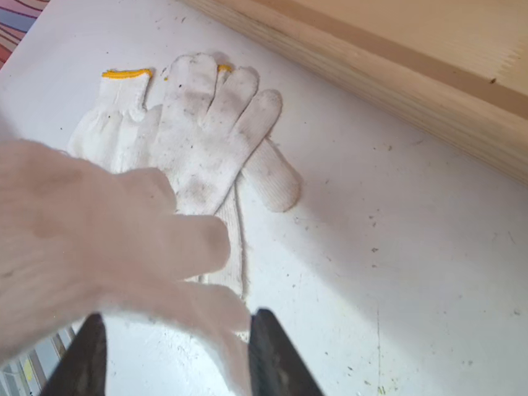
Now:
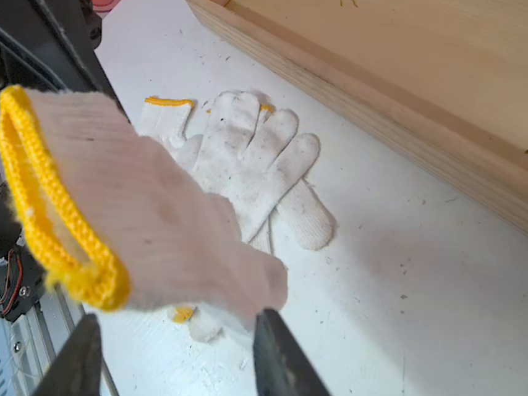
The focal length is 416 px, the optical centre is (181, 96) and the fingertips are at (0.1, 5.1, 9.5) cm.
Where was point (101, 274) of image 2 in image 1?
out of view
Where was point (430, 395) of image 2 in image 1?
[406, 348]
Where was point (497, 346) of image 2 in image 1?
[470, 290]
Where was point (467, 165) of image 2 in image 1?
[429, 105]
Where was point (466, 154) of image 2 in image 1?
[428, 94]
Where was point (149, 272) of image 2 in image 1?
[1, 316]
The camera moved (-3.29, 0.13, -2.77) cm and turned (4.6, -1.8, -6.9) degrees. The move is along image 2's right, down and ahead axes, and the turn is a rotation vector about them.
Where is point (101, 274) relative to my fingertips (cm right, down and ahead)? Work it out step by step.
Same point in image 1: out of view, so can't triangulate
Estimated depth ≈ 9.3 cm
Right of the camera ≈ -1.8 cm
Down from the camera ≈ 3.7 cm
From the fingertips = (right, down, depth) − fingertips = (-1.8, 3.7, 9.3) − (0.1, 5.1, 9.5) = (-1.9, -1.4, -0.2) cm
Between the fingers? maybe
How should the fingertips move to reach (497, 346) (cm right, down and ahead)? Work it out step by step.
Same point in image 1: (470, 290)
Lens distortion: small, but non-square pixels can throw off triangulation
Estimated depth ≈ 25.5 cm
Right of the camera ≈ 19.4 cm
Down from the camera ≈ 14.4 cm
From the fingertips = (right, down, depth) − fingertips = (19.4, 14.4, 25.5) − (0.1, 5.1, 9.5) = (19.3, 9.3, 16.0) cm
Between the fingers? no
